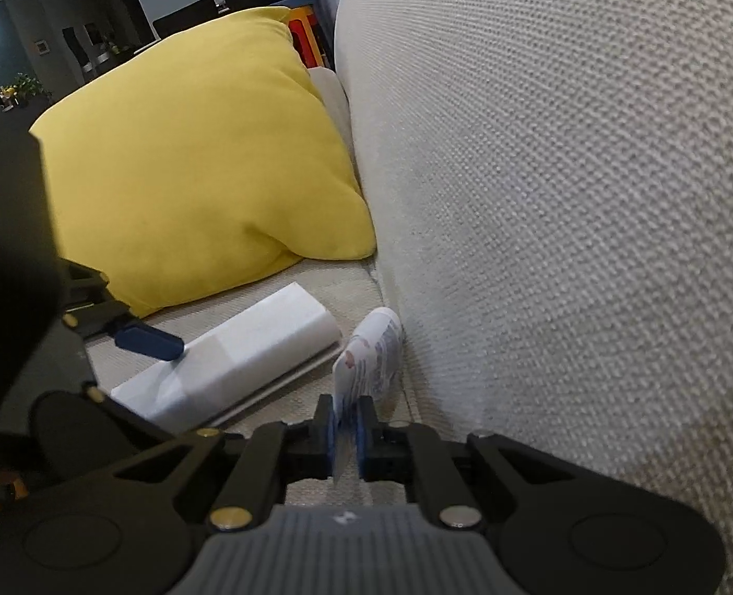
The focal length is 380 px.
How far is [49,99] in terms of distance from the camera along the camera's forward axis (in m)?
2.062

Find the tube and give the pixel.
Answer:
[372,357]

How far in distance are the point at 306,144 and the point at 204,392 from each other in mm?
252

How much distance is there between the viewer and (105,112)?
31.7 cm

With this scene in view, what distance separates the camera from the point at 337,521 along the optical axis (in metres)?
0.054

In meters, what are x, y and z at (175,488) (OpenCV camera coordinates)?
(-0.034, 0.034, 0.058)

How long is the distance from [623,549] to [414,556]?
3.4 cm

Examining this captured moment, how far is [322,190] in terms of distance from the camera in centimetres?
36.4

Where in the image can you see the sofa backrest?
(563,222)

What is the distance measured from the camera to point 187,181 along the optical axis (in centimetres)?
34.0

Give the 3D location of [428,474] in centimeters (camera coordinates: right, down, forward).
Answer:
(1.3, 3.5, 7.1)

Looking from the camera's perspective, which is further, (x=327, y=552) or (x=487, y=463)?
(x=487, y=463)

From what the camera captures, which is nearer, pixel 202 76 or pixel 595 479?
pixel 595 479

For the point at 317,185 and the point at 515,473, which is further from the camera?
the point at 317,185

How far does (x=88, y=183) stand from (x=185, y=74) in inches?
6.06

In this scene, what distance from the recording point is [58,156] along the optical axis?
0.308m

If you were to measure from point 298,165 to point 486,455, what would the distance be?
337 mm

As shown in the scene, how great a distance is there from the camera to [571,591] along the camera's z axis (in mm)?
35

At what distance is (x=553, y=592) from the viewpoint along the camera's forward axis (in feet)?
0.118
